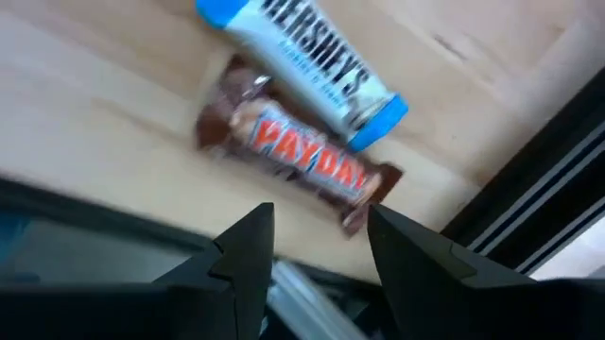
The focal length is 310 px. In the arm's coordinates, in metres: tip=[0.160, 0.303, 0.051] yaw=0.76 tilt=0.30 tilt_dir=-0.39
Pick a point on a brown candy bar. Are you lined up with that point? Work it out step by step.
Brown candy bar: pixel (298, 155)
Going straight down, the gripper lands at: (315, 163)
Gap right in the picture ≈ -0.007 m
Gap up in the picture ≈ 0.004 m
Picture right, in the arm's axes = (cos(yaw), sin(yaw)) = (cos(0.76), sin(0.76)) = (0.725, 0.689)
Picture up, in the arm's axes = (-sin(yaw), cos(yaw)) = (-0.689, 0.725)
Move = gap right × picture right + gap up × picture up = -0.007 × (0.725, 0.689) + 0.004 × (-0.689, 0.725) = (-0.008, -0.002) m
Goal = tip + move = (0.160, 0.303) + (-0.008, -0.002) = (0.152, 0.301) m
Length of the move = √((-0.008)² + (-0.002)²) = 0.008 m
Lined up (within 0.02 m)? 0.008 < 0.02, so yes
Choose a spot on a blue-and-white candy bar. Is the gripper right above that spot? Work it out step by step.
Blue-and-white candy bar: pixel (302, 58)
Going straight down, the gripper lands at: (315, 163)
Gap right in the picture ≈ -0.005 m
Gap up in the picture ≈ 0.043 m
Picture right, in the arm's axes = (cos(yaw), sin(yaw)) = (cos(0.76), sin(0.76)) = (0.725, 0.689)
Picture up, in the arm's axes = (-sin(yaw), cos(yaw)) = (-0.689, 0.725)
Move = gap right × picture right + gap up × picture up = -0.005 × (0.725, 0.689) + 0.043 × (-0.689, 0.725) = (-0.033, 0.028) m
Goal = tip + move = (0.160, 0.303) + (-0.033, 0.028) = (0.127, 0.331) m
Length of the move = √((-0.033)² + 0.028²) = 0.043 m
Lined up (within 0.02 m)? 0.043 ≥ 0.02, so no
